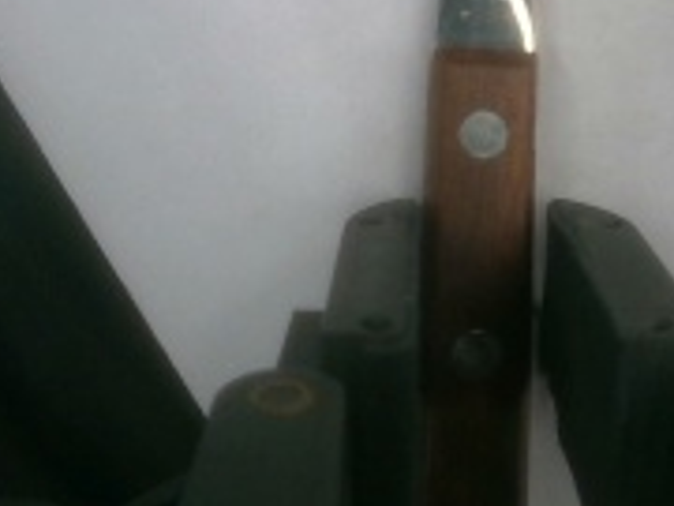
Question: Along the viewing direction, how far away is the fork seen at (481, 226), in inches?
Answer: Estimated at 3.4 inches.

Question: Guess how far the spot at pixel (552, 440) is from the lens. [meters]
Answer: Around 0.097 meters.

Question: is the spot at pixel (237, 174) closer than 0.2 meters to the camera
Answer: yes

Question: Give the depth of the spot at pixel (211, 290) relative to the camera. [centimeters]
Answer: 11.5 centimeters from the camera.

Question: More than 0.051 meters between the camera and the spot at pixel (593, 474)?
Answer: yes

